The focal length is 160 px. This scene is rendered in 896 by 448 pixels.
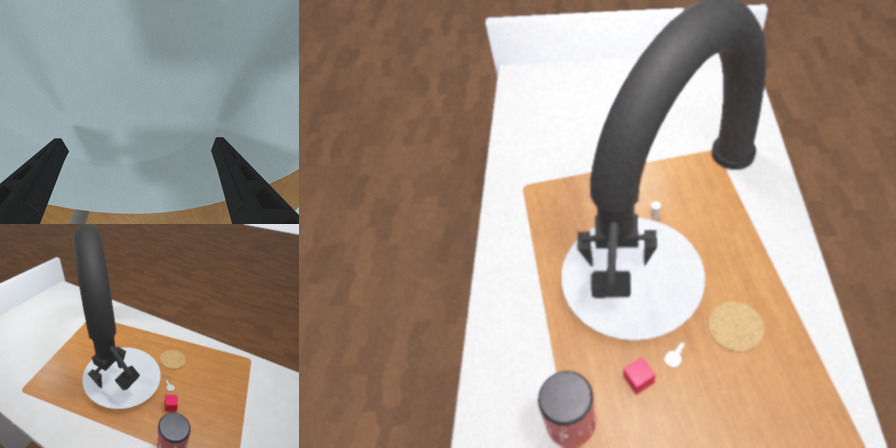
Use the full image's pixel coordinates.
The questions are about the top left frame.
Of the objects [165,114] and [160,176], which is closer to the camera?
[165,114]

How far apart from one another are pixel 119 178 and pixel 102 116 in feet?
0.223

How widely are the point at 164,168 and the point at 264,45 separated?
101 millimetres

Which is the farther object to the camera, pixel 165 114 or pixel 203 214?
pixel 203 214

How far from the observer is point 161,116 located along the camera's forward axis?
0.308 feet

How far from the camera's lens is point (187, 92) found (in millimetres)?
82

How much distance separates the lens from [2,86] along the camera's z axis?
0.085 meters

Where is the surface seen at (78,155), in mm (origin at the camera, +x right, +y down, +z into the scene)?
(-57, 35, 125)

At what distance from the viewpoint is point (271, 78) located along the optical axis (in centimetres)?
6.9

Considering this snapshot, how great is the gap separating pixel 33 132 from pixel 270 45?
0.469ft

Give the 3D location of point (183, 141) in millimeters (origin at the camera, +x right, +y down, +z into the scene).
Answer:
(24, 20, 108)

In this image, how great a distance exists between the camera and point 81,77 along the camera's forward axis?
79 mm

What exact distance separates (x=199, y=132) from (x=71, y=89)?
81mm

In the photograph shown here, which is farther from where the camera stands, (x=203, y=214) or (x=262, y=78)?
(x=203, y=214)

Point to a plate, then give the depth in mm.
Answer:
(149,94), 84 mm

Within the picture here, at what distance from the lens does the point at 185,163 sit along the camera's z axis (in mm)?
118

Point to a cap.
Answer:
(79,217)

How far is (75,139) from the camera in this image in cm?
11.2

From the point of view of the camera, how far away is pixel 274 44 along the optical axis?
0.198ft
